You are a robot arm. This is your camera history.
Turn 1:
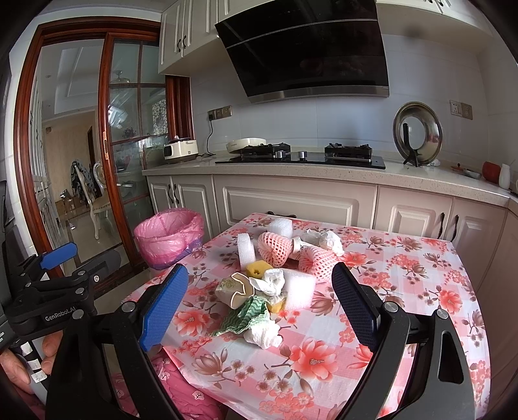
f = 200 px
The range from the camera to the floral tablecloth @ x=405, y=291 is 33.4 cm.
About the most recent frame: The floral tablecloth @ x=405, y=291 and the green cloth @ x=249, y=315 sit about 34.4 cm from each other.
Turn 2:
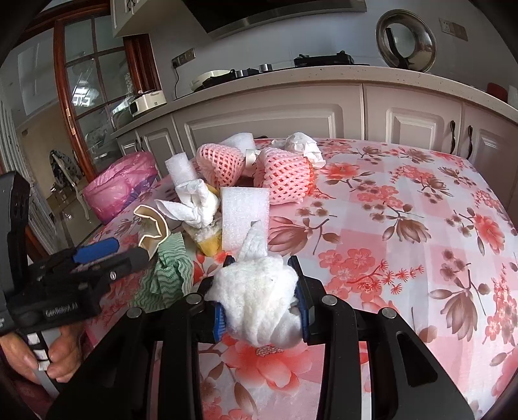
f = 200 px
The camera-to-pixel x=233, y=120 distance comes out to 63.4 cm.
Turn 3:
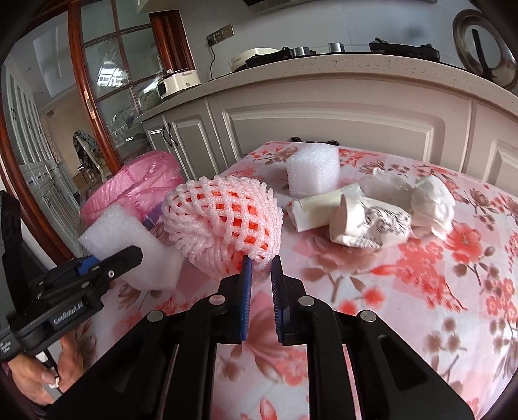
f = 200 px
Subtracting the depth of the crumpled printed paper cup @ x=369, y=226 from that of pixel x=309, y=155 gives 8.6 cm.
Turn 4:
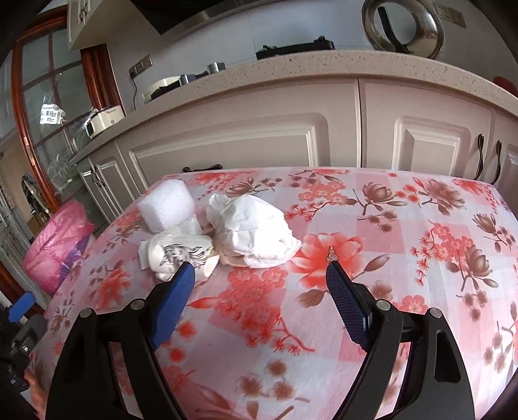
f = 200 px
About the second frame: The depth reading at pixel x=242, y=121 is 62.1 cm.
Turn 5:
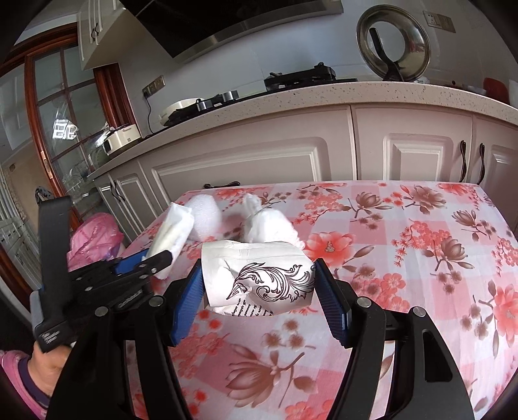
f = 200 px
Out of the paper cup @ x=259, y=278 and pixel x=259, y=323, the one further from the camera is pixel x=259, y=323.
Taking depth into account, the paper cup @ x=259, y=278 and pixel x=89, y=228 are 64.8 cm apart.
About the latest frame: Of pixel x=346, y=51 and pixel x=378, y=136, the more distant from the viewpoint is pixel x=346, y=51.
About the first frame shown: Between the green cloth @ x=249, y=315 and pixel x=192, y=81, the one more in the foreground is the green cloth @ x=249, y=315.
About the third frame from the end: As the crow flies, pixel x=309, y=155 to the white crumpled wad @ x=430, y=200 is 16.0 cm.
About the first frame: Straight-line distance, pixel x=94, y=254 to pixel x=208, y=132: 190.7 cm.
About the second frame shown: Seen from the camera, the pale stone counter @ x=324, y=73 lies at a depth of 38.7 cm.
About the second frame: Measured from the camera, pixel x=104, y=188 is 37.8 cm away.
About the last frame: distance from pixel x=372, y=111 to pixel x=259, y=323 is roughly 40.0 cm
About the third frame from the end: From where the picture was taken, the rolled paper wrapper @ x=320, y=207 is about 22.3 cm away.
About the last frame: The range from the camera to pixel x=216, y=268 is 10.6 cm.
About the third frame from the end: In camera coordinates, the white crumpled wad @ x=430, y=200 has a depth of 13.5 cm.
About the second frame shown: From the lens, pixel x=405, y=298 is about 13.4 cm away.
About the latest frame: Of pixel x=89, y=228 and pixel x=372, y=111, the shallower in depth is pixel x=372, y=111.
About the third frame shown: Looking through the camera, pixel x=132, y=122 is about 112.5 cm away.
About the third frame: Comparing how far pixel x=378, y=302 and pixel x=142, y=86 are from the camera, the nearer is pixel x=378, y=302.
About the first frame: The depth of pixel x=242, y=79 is 108.2 cm.
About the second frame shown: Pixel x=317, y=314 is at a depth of 7.3 cm.
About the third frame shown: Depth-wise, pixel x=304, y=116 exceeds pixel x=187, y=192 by 32.0 cm.
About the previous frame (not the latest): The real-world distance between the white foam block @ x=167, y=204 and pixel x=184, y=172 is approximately 29.5 cm.
